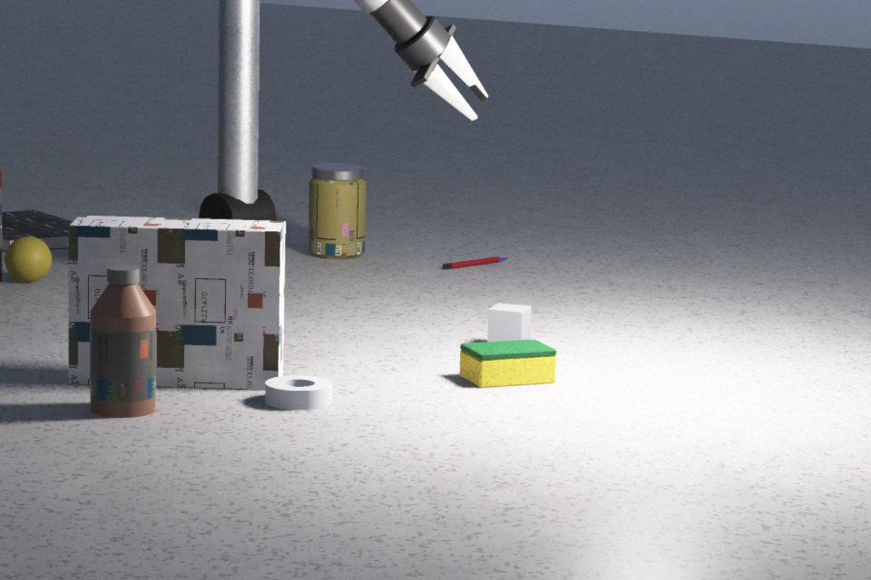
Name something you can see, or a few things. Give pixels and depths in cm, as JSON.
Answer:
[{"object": "box", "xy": [190, 294], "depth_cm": 219.8}, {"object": "jar", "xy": [337, 211], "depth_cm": 293.5}]

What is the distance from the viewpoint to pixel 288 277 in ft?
9.231

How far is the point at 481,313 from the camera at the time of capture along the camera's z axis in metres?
2.628

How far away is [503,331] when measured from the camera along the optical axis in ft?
7.909

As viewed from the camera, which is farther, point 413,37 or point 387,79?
point 387,79

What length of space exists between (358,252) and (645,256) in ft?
1.305

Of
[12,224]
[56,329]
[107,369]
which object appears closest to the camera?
[107,369]

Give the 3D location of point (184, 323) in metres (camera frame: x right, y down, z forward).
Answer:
(-0.247, 0.034, 2.203)

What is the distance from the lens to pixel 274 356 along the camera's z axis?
220.9 cm

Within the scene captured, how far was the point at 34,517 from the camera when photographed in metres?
1.772

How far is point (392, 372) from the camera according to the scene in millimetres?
2311

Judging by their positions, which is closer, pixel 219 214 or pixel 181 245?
pixel 181 245

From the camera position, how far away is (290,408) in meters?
2.140

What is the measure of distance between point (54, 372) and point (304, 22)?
5036mm

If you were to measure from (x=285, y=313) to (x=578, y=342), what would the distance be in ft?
1.157

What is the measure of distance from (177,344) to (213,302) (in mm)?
56

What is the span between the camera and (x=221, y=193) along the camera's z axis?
8.749 feet

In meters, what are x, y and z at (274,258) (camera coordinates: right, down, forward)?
(-0.158, -0.031, 2.191)
